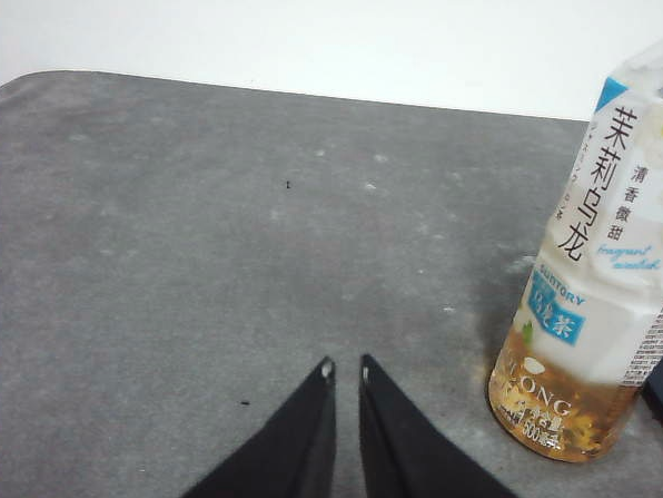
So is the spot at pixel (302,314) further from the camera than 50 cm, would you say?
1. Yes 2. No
2
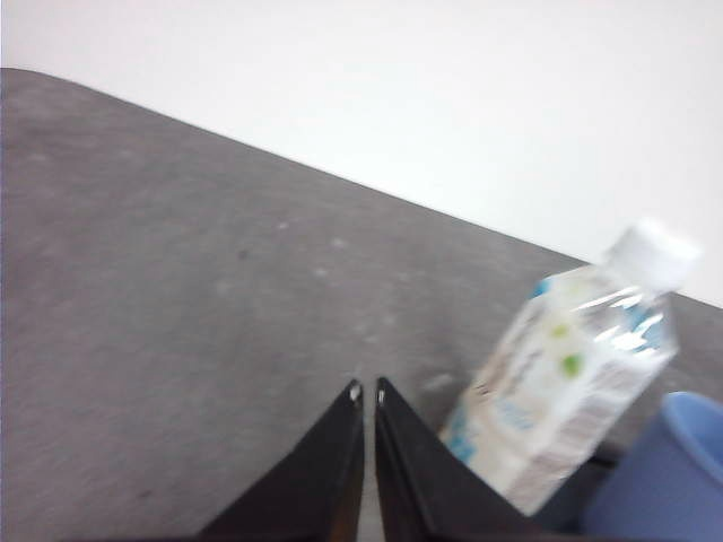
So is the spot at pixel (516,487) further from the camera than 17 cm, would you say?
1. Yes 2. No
1
